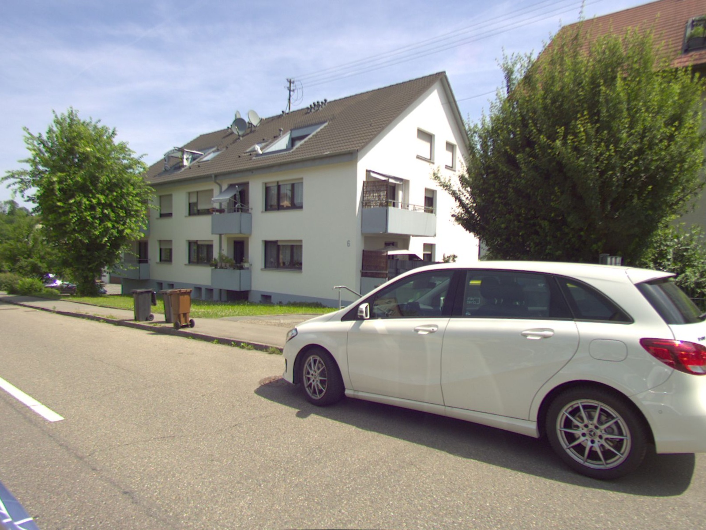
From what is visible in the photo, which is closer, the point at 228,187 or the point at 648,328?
the point at 648,328

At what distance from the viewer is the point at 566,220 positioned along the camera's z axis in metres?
8.56

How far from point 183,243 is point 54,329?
12.6 meters

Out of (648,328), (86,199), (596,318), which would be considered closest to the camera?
(648,328)

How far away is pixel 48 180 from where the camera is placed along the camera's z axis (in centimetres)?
2059

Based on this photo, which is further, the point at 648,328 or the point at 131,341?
the point at 131,341

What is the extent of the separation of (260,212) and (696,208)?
1640 centimetres

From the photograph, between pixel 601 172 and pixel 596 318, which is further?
pixel 601 172

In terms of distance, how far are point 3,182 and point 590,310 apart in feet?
82.4

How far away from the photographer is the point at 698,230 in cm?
908

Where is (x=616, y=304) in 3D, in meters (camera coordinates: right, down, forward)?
(1.90, 0.28, 3.27)

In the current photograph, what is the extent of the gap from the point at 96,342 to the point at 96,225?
42.9 feet

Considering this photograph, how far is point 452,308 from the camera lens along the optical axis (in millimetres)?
3991

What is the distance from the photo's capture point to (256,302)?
2079 cm

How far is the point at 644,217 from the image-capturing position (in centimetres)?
723

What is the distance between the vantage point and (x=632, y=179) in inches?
291

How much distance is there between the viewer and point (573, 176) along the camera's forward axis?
7220mm

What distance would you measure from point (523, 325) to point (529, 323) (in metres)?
0.08

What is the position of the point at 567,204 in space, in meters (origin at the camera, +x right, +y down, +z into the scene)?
(3.70, -1.02, 7.78)

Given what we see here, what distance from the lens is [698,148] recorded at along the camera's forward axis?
712 cm

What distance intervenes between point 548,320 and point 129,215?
2341 centimetres

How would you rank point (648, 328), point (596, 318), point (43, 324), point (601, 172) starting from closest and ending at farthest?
point (648, 328) < point (596, 318) < point (601, 172) < point (43, 324)

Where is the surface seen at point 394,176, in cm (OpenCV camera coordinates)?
(177, -377, 1927)
